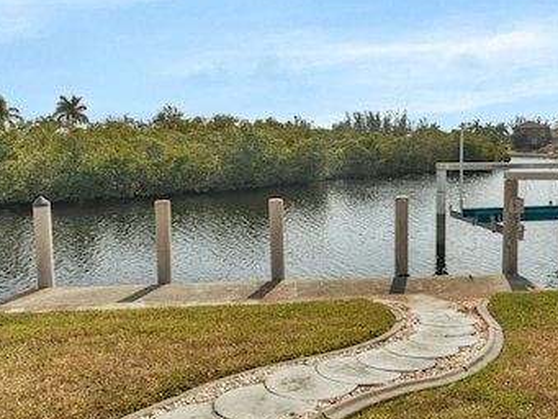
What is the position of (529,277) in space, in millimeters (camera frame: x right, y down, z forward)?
(5816, 1580, 12039)

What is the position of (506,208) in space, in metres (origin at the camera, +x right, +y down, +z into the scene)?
(4.25, -0.01, 9.70)

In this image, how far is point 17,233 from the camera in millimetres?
21194

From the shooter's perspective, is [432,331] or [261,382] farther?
[432,331]

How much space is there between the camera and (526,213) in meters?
11.5

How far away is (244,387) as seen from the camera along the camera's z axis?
15.0 ft

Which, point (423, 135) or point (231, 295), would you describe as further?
point (423, 135)

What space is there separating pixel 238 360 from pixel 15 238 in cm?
1746

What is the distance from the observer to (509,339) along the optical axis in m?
5.48

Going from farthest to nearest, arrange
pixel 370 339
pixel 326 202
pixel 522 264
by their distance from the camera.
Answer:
pixel 326 202
pixel 522 264
pixel 370 339

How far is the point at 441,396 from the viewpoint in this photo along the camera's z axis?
4137 mm

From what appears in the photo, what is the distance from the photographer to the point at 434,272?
1309 centimetres

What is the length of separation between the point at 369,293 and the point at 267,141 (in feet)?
104

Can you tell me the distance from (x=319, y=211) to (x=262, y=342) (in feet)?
66.1

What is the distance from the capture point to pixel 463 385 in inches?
171

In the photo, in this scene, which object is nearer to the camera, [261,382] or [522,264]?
[261,382]

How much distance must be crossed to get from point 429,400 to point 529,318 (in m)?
2.79

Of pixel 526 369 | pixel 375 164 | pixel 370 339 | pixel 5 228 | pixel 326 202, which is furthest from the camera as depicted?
pixel 375 164

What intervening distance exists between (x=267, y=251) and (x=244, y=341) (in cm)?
1107

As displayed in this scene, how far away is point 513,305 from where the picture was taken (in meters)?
6.83

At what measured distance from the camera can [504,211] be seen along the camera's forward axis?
9.69 metres

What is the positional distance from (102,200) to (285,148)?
14314 millimetres

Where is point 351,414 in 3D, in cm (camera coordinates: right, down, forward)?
(53, 149, 392)
